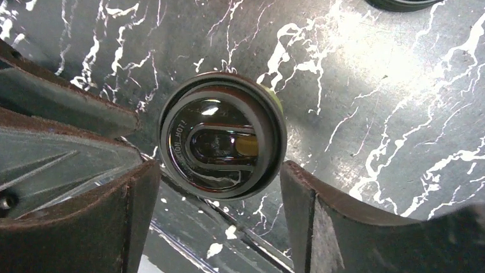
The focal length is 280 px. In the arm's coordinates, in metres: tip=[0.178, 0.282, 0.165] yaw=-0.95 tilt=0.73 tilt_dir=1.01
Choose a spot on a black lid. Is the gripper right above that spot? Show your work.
Black lid: at (221, 125)
Going straight down, the gripper lands at: (233, 153)
Error right in the picture ≈ -0.007 m
Error up in the picture ≈ 0.018 m
Picture right, in the arm's axes = (cos(yaw), sin(yaw)) = (cos(-0.95), sin(-0.95)) = (0.582, -0.813)
Picture up, in the arm's axes = (-sin(yaw), cos(yaw)) = (0.813, 0.582)
Move = error right · picture right + error up · picture up = -0.007 · (0.582, -0.813) + 0.018 · (0.813, 0.582) = (0.011, 0.016) m
New position = tip + move = (0.178, 0.282) + (0.011, 0.016) = (0.189, 0.298) m
Length of the move = √(0.011² + 0.016²) = 0.019 m
Lined up (within 0.02 m)? 0.019 < 0.02, so yes
